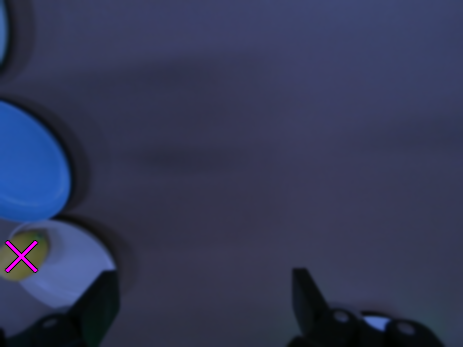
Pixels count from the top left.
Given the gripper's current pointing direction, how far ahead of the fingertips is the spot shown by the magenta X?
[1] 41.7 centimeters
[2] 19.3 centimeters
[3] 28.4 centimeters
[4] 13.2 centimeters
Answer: 3
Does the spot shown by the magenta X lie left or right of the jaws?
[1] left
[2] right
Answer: 1
